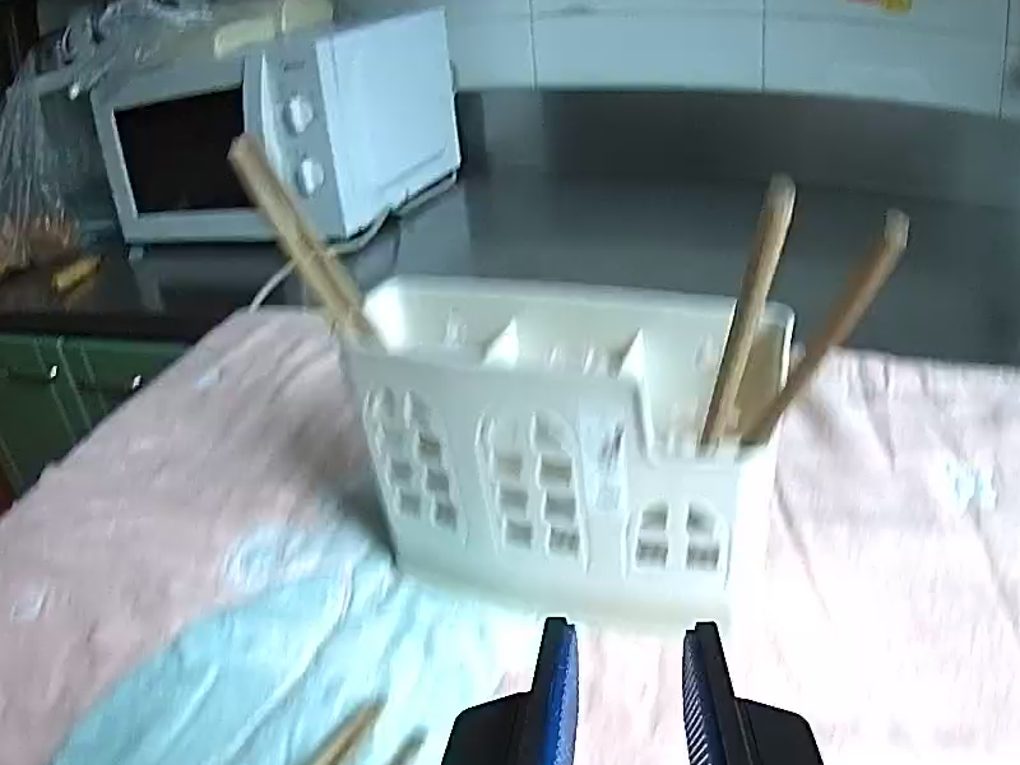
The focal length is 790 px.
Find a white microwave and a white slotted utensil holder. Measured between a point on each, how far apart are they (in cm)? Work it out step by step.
White microwave: pixel (279, 130), depth ~ 79.1 cm
White slotted utensil holder: pixel (573, 449), depth ~ 31.7 cm
Gap in the image plane ~ 52.1 cm
Depth gap = 79.1 - 31.7 = 47.4 cm
Total distance = sqrt(gap in the image plane**2 + depth gap**2) = sqrt(52.1**2 + 47.4**2) = 70.4 cm
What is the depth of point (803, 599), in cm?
38.3
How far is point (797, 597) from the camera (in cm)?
38.5
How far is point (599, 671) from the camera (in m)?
0.353
